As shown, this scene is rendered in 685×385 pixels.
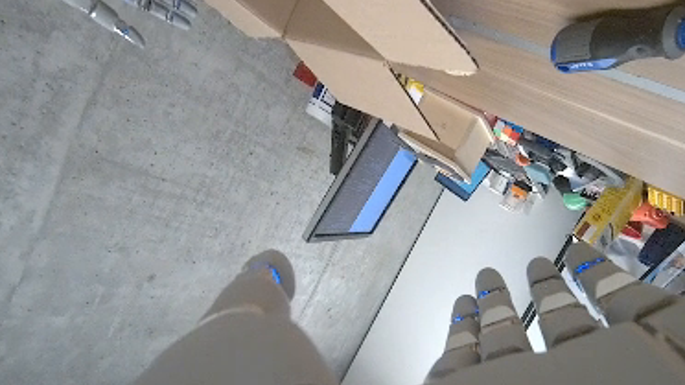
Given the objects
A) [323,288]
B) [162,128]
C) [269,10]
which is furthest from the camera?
[323,288]

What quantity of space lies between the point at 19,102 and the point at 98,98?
6.06 inches

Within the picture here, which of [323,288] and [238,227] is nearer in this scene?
[238,227]

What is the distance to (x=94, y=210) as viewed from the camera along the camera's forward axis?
1.226 meters

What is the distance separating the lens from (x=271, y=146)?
156.0cm

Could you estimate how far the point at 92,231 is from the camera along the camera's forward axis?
124.2cm

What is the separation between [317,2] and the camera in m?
0.485

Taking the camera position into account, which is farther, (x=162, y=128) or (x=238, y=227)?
(x=238, y=227)

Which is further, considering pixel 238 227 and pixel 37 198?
pixel 238 227

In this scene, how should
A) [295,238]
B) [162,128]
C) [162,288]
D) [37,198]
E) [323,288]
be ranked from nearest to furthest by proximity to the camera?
[37,198] < [162,128] < [162,288] < [295,238] < [323,288]

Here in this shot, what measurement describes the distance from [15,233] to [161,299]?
18.20 inches

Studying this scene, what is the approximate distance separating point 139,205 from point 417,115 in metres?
1.136

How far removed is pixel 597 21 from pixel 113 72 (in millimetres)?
1150

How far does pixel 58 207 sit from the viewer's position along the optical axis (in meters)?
1.164

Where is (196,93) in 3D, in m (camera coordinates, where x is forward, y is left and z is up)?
(1.309, 0.418, 0.257)

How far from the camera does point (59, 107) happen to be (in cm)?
110.1

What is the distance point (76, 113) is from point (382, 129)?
2.481ft

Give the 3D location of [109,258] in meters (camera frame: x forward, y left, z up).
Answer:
(1.302, 0.686, -0.192)

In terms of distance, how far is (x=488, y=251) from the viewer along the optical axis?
7.566 feet

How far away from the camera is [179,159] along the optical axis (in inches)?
52.85

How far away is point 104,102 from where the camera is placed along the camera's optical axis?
1158mm

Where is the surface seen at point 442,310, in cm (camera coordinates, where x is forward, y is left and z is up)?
(237.2, -61.7, -66.3)

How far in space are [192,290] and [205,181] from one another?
391mm
